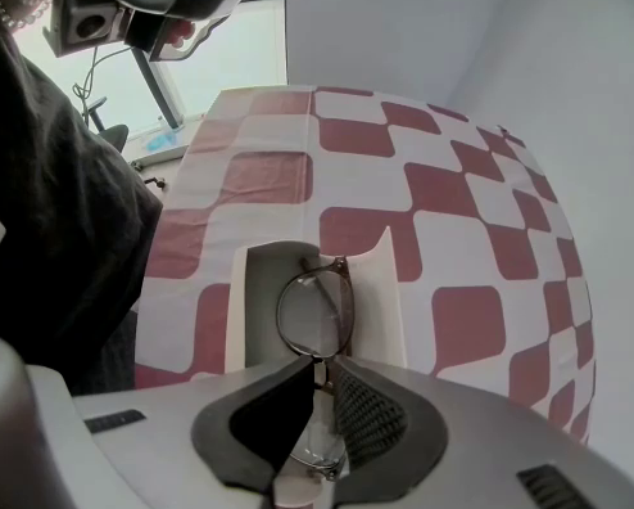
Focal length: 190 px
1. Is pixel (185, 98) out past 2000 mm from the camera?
No.
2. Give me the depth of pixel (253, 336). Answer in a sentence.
It's 120 mm away.
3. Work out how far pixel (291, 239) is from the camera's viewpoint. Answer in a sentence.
It's 152 mm away.
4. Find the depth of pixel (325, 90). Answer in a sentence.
It's 238 mm away.
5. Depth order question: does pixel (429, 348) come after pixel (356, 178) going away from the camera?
No.
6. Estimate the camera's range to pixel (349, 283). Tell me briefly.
Roughly 143 mm.
